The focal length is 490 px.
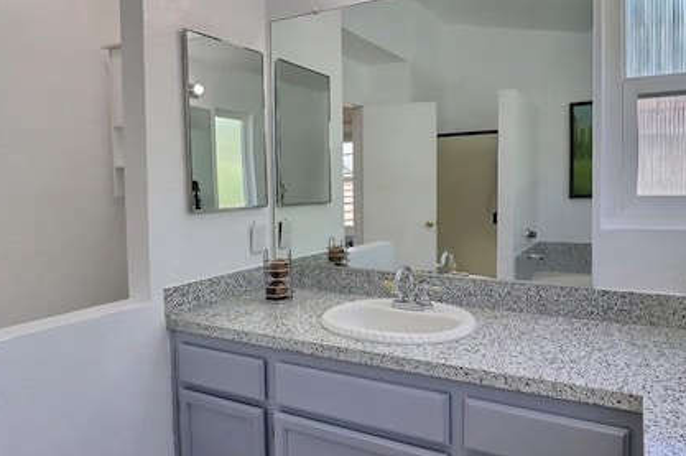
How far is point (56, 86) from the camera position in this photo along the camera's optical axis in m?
2.42

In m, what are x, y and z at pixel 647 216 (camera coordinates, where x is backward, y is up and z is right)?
(-1.49, 0.04, 0.96)

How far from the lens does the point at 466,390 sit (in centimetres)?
126

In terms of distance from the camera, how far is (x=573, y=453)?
112 centimetres

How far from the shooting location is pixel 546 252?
1642 millimetres

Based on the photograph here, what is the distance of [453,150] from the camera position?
72.8 inches

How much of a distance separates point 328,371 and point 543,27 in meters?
1.32

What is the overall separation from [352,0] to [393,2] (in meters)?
0.17

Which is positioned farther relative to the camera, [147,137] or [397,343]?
[147,137]

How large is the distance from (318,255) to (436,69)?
914mm

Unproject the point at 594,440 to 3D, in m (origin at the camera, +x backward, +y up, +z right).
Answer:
(-1.09, -0.48, 0.57)

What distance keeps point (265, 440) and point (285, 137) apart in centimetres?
123

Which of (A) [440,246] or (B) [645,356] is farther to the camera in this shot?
(A) [440,246]

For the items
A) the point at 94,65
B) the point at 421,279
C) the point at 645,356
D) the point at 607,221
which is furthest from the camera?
the point at 94,65

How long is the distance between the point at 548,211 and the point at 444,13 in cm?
82

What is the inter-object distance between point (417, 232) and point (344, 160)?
1.50ft

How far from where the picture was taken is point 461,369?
1.23 meters

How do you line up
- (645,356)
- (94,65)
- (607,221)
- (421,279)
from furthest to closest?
(94,65)
(421,279)
(607,221)
(645,356)

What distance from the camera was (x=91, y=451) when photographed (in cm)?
159

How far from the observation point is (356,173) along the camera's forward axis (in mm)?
2111

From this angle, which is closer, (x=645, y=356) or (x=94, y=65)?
(x=645, y=356)

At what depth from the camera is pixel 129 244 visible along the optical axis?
178 centimetres

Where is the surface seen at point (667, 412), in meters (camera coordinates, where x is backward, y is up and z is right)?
(-0.94, -0.36, 0.64)
